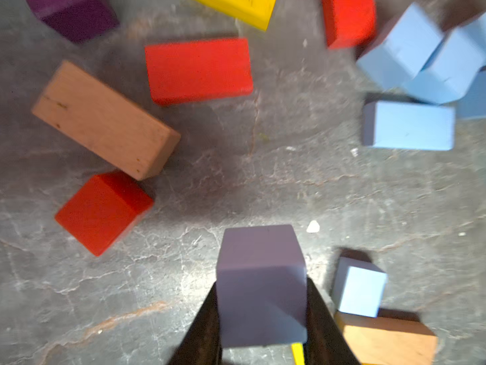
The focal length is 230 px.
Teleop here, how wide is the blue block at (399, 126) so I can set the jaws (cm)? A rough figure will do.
3 cm
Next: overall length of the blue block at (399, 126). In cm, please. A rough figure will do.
6 cm
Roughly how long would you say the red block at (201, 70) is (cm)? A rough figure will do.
6 cm
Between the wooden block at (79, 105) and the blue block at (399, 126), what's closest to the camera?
the wooden block
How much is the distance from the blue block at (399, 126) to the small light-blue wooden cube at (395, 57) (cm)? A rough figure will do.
4 cm
